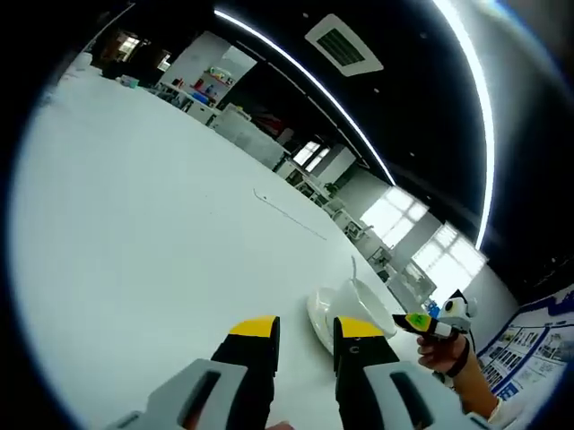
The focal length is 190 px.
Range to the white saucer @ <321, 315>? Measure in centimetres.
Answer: Approx. 22.9 centimetres
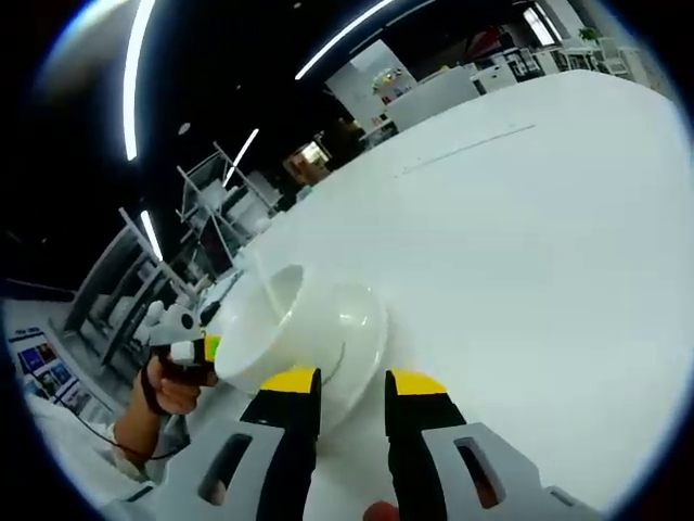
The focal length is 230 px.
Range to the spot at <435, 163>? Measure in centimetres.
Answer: Approx. 35.1 centimetres
